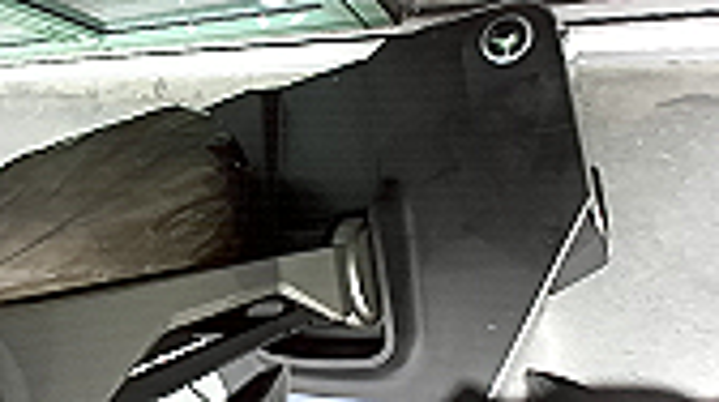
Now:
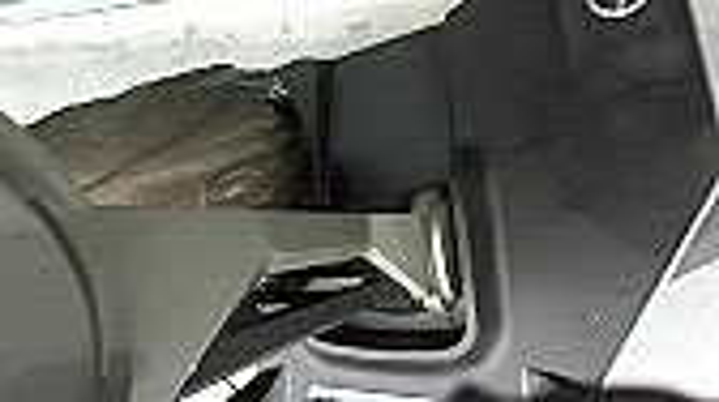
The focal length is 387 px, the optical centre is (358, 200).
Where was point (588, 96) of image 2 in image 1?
[484, 133]
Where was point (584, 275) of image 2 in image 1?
[481, 290]
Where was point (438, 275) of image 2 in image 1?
[355, 297]
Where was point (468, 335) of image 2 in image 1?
[387, 345]
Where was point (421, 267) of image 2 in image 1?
[337, 293]
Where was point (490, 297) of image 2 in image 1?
[407, 310]
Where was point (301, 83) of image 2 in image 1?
[250, 113]
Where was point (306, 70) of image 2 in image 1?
[254, 101]
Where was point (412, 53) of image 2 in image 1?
[344, 89]
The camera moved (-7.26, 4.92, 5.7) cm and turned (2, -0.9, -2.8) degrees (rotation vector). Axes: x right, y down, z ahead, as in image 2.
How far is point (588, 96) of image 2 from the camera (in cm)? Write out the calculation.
Match in image 1: (484, 133)
Lens distortion: small
With the camera's turn undone = (484, 133) rotated by (-2, 0.9, 2.8) degrees = (493, 153)
Disparity in x = 493 − 588 = -95 px
Pixels from centre = 493 − 358 = 135 px
Depth = (focal length × move right − pixels from centre × move ahead) / disparity = (387 × (-7.26) − 135 × 5.7) / (-95) = (-2809.62 − 769.5) / (-95) = -3579.12 / (-95) = 37.7 cm
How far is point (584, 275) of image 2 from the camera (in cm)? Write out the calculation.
Match in image 1: (481, 290)
Lens distortion: small
With the camera's turn undone = (481, 290) rotated by (-2, 0.9, 2.8) degrees = (484, 311)
Disparity in x = 484 − 584 = -100 px
Pixels from centre = 484 − 358 = 126 px
Depth = (focal length × move right − pixels from centre × move ahead) / disparity = (387 × (-7.26) − 126 × 5.7) / (-100) = (-2809.62 − 718.2) / (-100) = -3527.82 / (-100) = 35.3 cm
